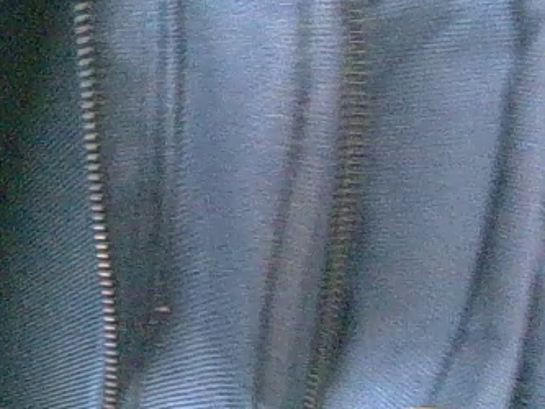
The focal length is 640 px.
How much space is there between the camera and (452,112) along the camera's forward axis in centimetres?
13.3

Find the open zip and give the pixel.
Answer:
(84, 148)

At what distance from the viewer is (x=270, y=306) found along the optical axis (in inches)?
5.02

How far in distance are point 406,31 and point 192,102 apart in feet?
0.153

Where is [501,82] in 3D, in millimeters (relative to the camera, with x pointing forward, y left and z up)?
(134, -48, 26)

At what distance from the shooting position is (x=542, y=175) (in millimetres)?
136

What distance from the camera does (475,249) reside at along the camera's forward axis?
0.136 meters

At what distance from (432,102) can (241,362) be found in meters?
0.066

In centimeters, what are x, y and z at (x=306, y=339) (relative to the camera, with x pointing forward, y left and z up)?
(13.0, -0.7, -2.8)

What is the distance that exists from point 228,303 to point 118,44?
0.055 metres

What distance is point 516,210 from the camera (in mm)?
136

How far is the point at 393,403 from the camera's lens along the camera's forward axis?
0.441 feet

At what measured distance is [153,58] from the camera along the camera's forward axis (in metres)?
0.125

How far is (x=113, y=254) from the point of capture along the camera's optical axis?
12.8cm

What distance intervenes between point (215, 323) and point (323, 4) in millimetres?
66
